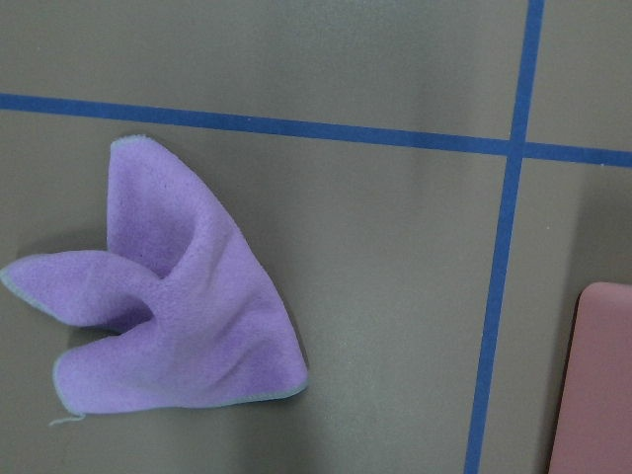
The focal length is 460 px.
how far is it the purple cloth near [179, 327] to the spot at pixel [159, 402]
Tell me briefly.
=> ~0.103 m
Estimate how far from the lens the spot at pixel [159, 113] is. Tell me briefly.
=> 0.297 m.
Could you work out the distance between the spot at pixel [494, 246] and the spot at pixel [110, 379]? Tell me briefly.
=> Around 0.252 m, point to point.
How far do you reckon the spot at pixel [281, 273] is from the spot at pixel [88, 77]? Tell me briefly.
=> About 0.179 m, straight-line.
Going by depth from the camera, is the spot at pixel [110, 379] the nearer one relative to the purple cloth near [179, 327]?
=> No.
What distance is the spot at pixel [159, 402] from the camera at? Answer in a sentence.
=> That's 0.302 m.
